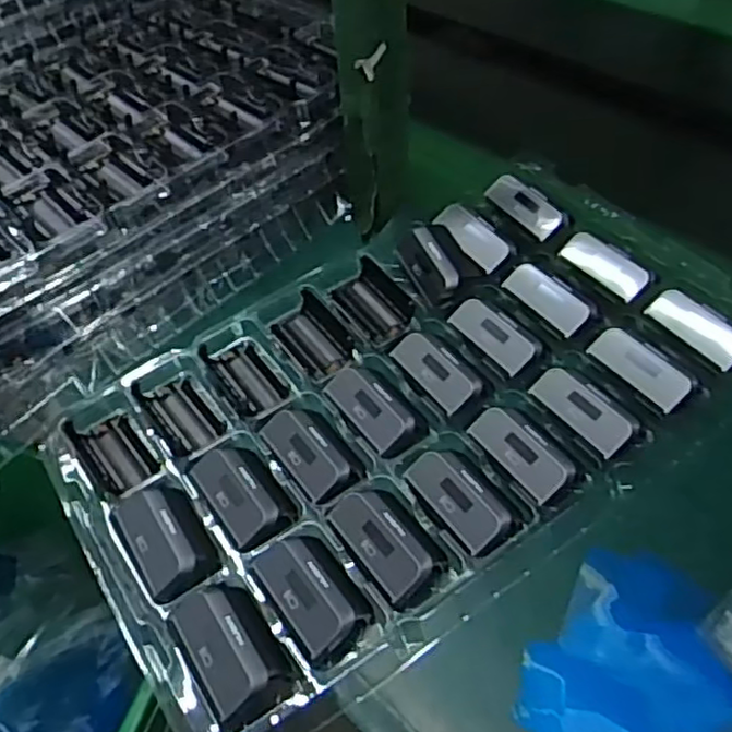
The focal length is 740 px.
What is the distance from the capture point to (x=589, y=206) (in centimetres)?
65.4

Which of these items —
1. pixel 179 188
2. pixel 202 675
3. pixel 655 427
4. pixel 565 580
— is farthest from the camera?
pixel 179 188

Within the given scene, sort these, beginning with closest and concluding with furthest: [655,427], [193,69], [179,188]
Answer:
1. [655,427]
2. [179,188]
3. [193,69]

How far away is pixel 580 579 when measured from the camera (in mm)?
479

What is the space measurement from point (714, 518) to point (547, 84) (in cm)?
53.9

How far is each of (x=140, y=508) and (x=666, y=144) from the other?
0.95m

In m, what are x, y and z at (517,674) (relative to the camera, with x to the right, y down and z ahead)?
(0.090, 0.185, 0.449)

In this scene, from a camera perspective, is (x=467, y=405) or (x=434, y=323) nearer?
(x=467, y=405)

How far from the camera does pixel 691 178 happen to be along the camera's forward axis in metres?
1.04

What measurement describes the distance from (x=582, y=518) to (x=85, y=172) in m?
0.46

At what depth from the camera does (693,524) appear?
50.6 centimetres

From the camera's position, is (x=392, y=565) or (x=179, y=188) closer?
(x=392, y=565)

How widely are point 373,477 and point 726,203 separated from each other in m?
0.66

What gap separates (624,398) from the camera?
54.3cm

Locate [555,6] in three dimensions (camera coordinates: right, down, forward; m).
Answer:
(0.368, -0.700, 1.466)

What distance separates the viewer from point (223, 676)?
42.6cm

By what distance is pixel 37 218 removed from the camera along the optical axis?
0.56m

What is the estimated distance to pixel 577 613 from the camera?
1.528ft

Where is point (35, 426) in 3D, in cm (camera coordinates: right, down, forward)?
(-26.6, 4.8, 58.8)

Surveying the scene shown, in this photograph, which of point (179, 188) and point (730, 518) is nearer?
point (730, 518)

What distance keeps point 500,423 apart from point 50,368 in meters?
0.35

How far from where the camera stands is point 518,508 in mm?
498

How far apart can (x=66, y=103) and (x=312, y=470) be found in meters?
0.42
